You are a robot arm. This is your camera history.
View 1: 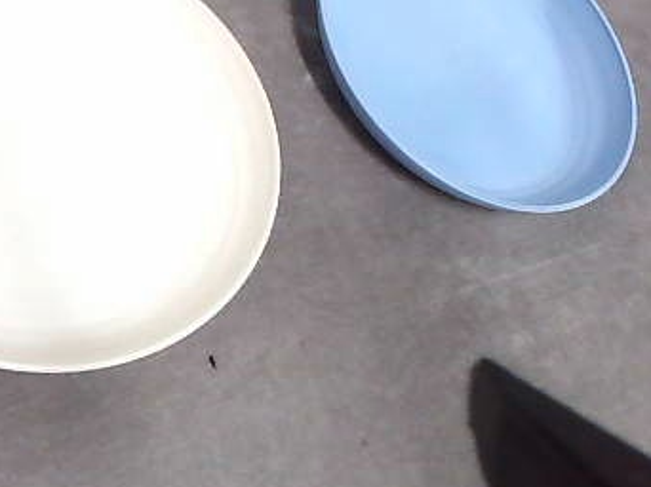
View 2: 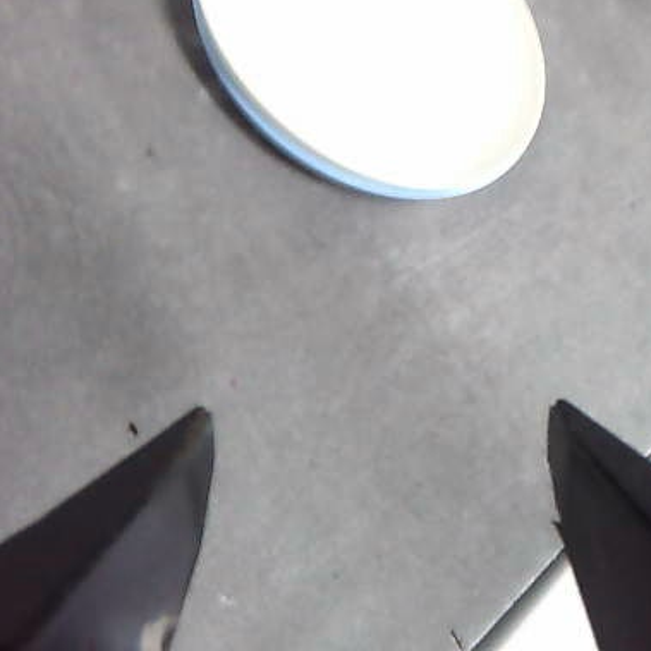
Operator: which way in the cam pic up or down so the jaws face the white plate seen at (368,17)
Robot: up
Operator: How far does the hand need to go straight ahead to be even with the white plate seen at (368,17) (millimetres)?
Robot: 359 millimeters
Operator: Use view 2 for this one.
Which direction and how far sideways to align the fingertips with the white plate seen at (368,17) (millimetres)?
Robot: left: 10 millimeters
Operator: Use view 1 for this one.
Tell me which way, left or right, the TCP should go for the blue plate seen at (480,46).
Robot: right
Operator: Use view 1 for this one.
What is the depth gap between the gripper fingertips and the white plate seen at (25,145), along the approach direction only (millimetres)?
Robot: 247 millimeters
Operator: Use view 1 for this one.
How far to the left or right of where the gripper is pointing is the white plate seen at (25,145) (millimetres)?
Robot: left: 83 millimeters
